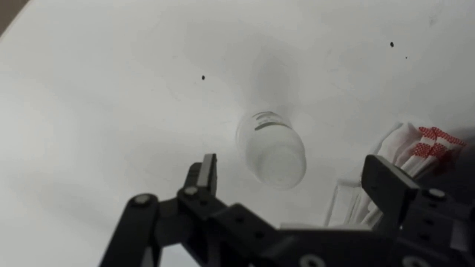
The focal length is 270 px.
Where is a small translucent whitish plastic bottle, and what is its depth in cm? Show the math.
Position in the image: (269, 144)
Endpoints: (247, 166), (296, 134)
Size in the image = sqrt((296 - 247)**2 + (166 - 134)**2) = 59 px
Actual size ~ 3.3 cm
Distance = focal length * actual size / size in the image = 270 * 3.3 / 59 = 15.1 cm
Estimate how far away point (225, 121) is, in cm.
21.5
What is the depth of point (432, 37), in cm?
19.8
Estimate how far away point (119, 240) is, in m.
0.09
